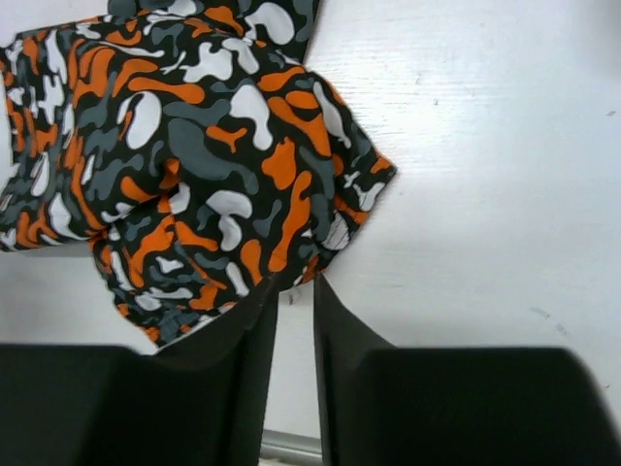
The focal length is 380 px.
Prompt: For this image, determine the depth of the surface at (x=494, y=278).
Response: 12 inches

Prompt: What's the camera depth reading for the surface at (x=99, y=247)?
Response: 13 inches

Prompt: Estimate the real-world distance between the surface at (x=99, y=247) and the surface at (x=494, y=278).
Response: 13 inches

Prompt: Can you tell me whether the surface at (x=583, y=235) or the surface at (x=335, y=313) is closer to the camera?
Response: the surface at (x=335, y=313)

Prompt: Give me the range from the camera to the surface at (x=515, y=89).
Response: 12 inches

